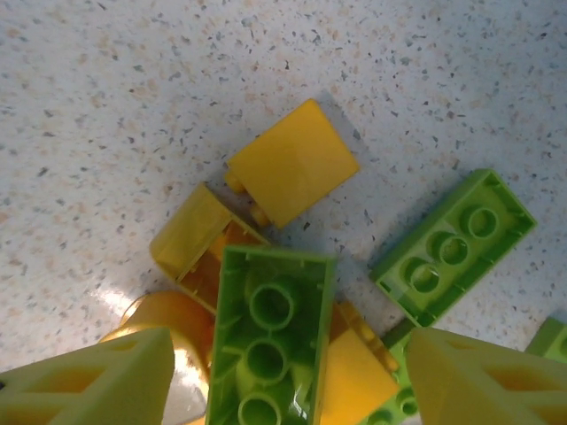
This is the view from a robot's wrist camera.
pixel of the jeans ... not found
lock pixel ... not visible
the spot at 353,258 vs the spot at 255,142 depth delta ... 2.5 centimetres
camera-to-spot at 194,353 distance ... 11.3 centimetres
